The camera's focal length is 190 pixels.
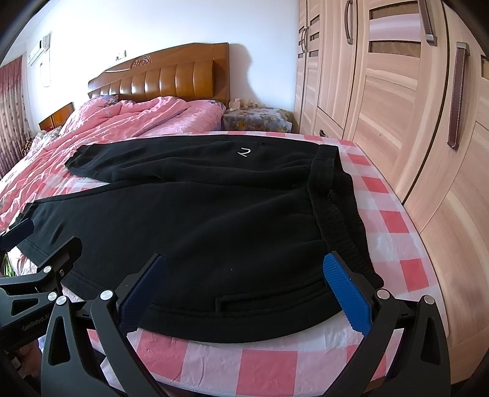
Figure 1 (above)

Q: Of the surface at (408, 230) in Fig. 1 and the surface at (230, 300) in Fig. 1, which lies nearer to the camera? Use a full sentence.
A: Between the surface at (408, 230) in Fig. 1 and the surface at (230, 300) in Fig. 1, the one closer to the camera is the surface at (230, 300) in Fig. 1.
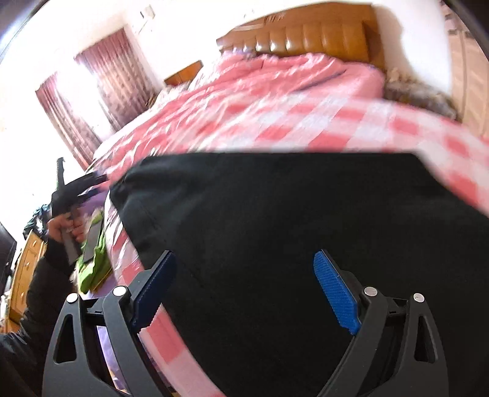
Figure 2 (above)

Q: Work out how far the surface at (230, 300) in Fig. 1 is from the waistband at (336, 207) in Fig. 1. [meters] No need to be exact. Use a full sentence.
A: The surface at (230, 300) in Fig. 1 and the waistband at (336, 207) in Fig. 1 are 0.21 meters apart.
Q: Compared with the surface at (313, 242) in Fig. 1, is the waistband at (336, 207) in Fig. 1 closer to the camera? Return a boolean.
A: False
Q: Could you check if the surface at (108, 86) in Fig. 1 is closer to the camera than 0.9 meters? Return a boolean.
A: False
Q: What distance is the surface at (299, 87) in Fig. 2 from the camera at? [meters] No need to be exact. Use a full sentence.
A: The surface at (299, 87) in Fig. 2 lies at roughly 0.74 meters from the camera.
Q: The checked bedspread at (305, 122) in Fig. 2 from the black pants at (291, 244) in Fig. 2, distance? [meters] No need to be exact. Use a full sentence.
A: The black pants at (291, 244) in Fig. 2 lies at a distance from the checked bedspread at (305, 122) in Fig. 2 of about 0.26 meters.
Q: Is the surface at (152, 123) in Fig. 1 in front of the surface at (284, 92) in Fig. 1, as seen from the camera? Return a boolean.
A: True
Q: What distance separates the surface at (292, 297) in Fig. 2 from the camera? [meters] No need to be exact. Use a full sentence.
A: From where the picture was taken, the surface at (292, 297) in Fig. 2 is about 0.15 meters away.
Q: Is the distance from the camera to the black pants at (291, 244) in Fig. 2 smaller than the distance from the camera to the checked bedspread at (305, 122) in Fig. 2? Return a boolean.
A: True
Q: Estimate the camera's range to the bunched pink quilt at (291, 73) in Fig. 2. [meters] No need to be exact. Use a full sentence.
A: Relative to the camera, the bunched pink quilt at (291, 73) in Fig. 2 sits at a depth of 0.82 meters.
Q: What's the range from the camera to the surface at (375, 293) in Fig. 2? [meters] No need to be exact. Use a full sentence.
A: Relative to the camera, the surface at (375, 293) in Fig. 2 sits at a depth of 0.06 meters.
